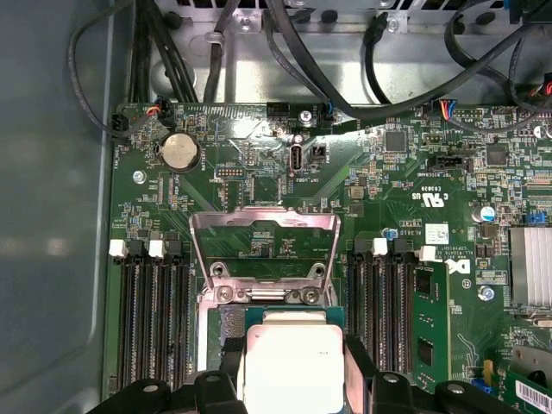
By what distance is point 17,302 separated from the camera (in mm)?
129

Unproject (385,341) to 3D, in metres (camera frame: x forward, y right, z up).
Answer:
(0.183, 0.060, -0.071)

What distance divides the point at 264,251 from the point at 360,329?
0.067 meters

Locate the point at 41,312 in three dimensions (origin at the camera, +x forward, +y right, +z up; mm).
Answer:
(142, -98, -43)

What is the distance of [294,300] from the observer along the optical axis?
18.5cm

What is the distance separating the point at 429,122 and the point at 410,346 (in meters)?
0.125

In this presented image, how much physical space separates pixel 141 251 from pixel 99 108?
82mm

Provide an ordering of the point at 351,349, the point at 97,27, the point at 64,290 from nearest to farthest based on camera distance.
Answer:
the point at 351,349, the point at 64,290, the point at 97,27

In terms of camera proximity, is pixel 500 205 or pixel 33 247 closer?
pixel 33 247

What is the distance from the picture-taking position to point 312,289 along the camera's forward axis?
0.598ft

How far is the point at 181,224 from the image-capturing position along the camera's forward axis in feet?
0.630

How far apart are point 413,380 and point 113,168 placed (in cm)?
20.1

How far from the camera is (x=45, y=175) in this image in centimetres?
14.4

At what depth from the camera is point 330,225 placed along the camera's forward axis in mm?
191

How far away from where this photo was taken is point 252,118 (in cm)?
19.8

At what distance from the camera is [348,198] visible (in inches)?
7.61

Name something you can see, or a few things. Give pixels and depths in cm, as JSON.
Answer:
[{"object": "cpu cover", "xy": [263, 219], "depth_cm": 19.2}, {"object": "coin battery", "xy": [179, 152], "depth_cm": 19.0}]
